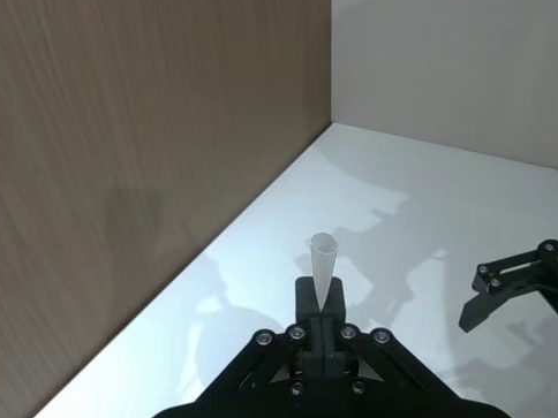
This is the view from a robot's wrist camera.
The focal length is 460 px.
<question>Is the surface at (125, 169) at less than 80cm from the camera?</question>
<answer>Yes</answer>
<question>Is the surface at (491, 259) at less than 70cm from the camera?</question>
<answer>Yes</answer>
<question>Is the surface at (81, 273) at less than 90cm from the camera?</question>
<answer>Yes</answer>
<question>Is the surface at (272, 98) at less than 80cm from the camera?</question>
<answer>Yes</answer>
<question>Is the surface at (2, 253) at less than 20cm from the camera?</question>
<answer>No</answer>
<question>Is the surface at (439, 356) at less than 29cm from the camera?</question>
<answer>No</answer>
